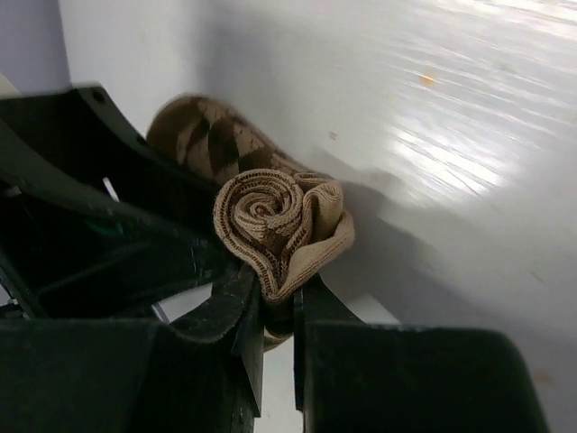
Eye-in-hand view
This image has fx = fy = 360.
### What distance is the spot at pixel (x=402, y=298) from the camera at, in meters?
~0.132 meters

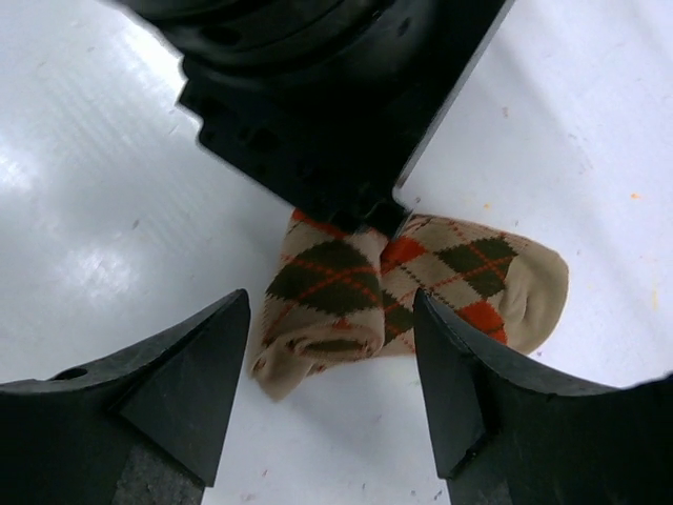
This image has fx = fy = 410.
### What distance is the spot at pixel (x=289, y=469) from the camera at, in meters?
~0.215 meters

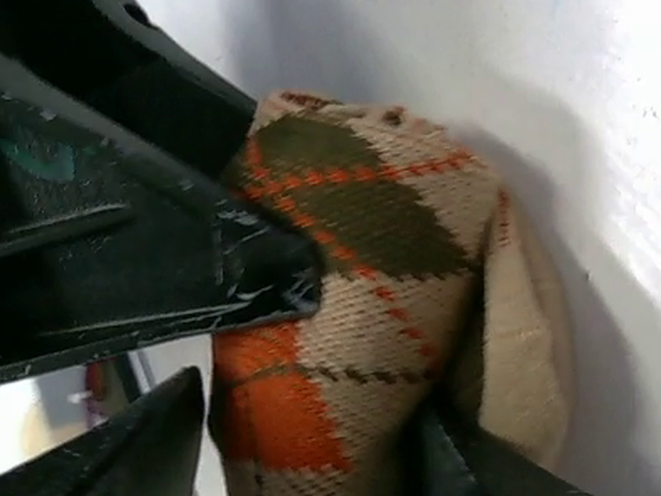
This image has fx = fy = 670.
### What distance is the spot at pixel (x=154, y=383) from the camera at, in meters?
~0.356 meters

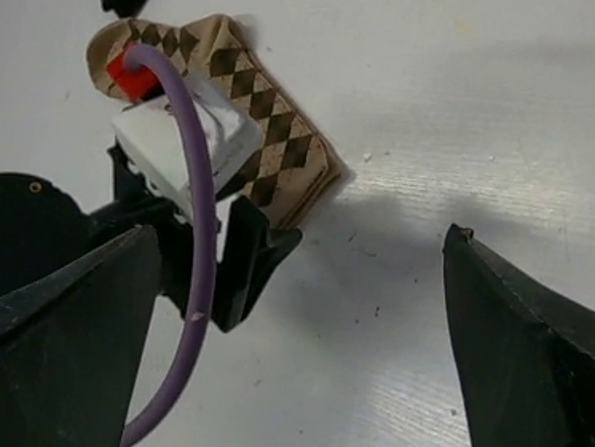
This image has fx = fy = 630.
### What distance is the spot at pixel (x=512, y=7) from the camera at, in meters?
~0.374 meters

